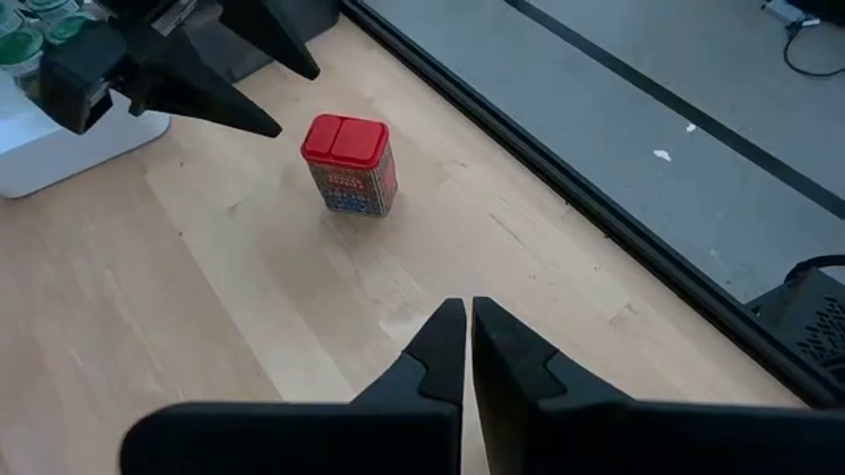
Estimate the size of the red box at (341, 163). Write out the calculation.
Real size ≈ 7.6 cm
Endpoints: (303, 158), (393, 171)
Apparent size = √((393 - 303)² + (171 - 158)²) = 91 px
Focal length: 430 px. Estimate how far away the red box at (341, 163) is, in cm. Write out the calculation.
Distance from the camera = focal length · real size / apparent size = 430 · 7.6 / 91 = 35.9 cm
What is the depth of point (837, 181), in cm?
136.3
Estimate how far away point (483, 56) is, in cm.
170.3
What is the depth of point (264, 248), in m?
0.392
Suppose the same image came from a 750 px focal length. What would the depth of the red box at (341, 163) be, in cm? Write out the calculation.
Distance from the camera = focal length · real size / apparent size = 750 · 7.6 / 91 = 62.6 cm
